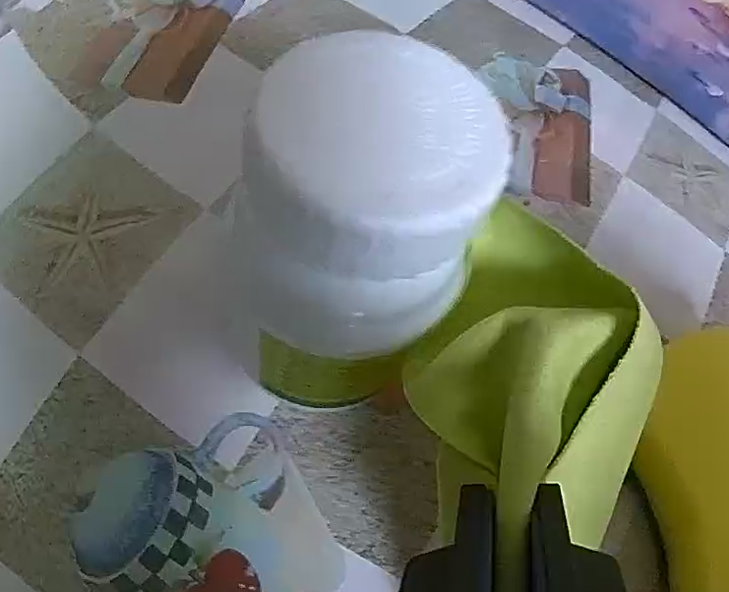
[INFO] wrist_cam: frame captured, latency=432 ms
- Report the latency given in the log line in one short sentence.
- The latency is 432 ms.
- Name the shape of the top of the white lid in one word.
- Round
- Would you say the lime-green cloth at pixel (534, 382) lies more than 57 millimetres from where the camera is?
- yes
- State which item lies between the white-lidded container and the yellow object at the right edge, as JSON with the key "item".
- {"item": "lime-green cloth"}
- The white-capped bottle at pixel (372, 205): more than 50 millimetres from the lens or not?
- yes
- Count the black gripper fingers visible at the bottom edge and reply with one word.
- Two
